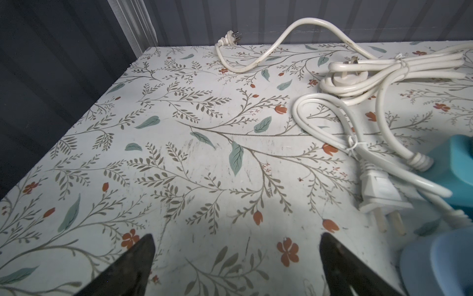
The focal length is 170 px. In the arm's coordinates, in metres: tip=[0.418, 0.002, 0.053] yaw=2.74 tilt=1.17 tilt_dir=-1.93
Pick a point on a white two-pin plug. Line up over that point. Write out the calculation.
White two-pin plug: at (381, 197)
Going straight down, the gripper lands at: (240, 257)
Gap right in the image ≈ 0.108 m
Gap up in the image ≈ 0.031 m
Image right, in the arm's axes = (cos(yaw), sin(yaw)) = (cos(2.74), sin(2.74)) = (-0.920, 0.391)
Image up, in the arm's axes = (-sin(yaw), cos(yaw)) = (-0.391, -0.920)
Move = gap right × image right + gap up × image up = 0.108 × (-0.920, 0.391) + 0.031 × (-0.391, -0.920) = (-0.111, 0.014) m
Goal = tip + move = (0.418, 0.002) + (-0.111, 0.014) = (0.307, 0.016) m
Length of the move = √((-0.111)² + 0.014²) = 0.112 m
Lined up before the move (within 0.02 m)? 0.112 ≥ 0.02, so no
